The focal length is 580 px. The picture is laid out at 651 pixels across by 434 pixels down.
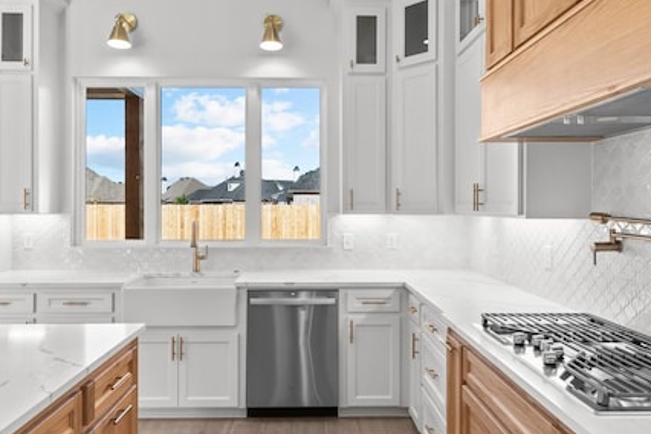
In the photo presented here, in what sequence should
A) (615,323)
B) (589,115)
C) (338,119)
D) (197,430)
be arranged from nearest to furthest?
(589,115) → (615,323) → (197,430) → (338,119)

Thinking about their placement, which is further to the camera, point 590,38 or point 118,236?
point 118,236

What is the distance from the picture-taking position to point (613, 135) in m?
2.24

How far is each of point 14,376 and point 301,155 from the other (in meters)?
2.95

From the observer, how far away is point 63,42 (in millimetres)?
4087

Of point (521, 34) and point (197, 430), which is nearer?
point (521, 34)

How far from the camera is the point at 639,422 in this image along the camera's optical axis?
1226 millimetres

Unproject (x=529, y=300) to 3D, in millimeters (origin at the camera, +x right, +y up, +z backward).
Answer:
(990, -405, -2839)

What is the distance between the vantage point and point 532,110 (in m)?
1.71

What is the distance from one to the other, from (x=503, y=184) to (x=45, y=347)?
198 cm

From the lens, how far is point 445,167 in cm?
358

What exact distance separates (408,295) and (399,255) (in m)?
0.69

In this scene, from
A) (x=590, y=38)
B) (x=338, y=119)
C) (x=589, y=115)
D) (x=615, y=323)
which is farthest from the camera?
(x=338, y=119)

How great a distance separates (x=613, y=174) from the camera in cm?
227

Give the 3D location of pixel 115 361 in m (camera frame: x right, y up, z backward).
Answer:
(-0.71, -0.49, -1.93)

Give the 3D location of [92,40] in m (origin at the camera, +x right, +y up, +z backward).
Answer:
(-1.67, 1.27, -4.09)

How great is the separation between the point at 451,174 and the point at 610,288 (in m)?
1.45

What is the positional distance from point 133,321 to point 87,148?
139 cm

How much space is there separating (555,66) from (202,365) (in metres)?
2.81

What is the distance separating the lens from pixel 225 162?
4.24 m

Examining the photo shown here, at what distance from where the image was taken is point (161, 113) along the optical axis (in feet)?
13.8

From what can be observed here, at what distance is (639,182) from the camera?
82.5 inches
